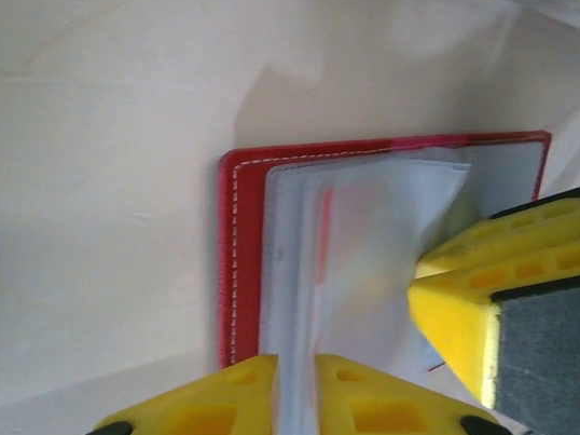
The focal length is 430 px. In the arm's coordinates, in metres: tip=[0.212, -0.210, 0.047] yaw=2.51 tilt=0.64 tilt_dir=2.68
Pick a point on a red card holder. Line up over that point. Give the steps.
Red card holder: at (244, 168)
Spot straight below the gripper: (232, 315)
Gap right in the image ~ 0.006 m
Gap up in the image ~ 0.041 m
Image right, in the arm's axes = (cos(yaw), sin(yaw)) = (cos(2.51), sin(2.51)) = (-0.807, 0.590)
Image up, in the arm's axes = (-sin(yaw), cos(yaw)) = (-0.590, -0.807)
Move = gap right * image right + gap up * image up = 0.006 * (-0.807, 0.590) + 0.041 * (-0.590, -0.807) = (-0.029, -0.030) m
New position = tip + move = (0.212, -0.210) + (-0.029, -0.030) = (0.183, -0.240) m
Length of the move = sqrt((-0.029)**2 + (-0.030)**2) = 0.042 m
Already lined up (within 0.02 m)? 0.042 >= 0.02, so no
